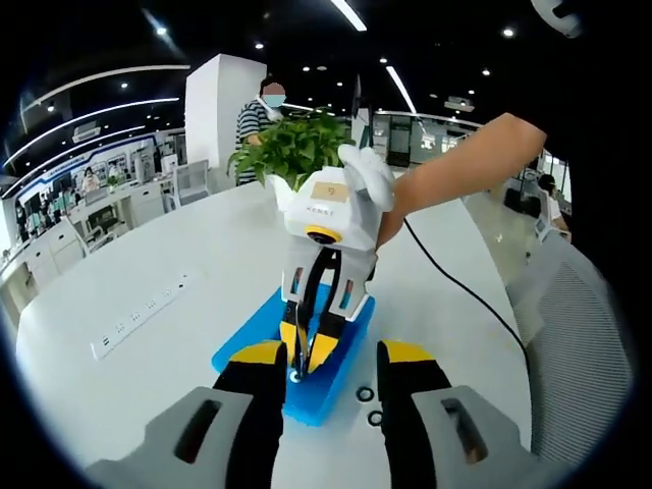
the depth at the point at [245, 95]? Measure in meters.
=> ~2.58 meters
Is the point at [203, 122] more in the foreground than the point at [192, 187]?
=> no
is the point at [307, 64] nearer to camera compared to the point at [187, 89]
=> no
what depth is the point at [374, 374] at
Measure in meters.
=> ~0.21 meters
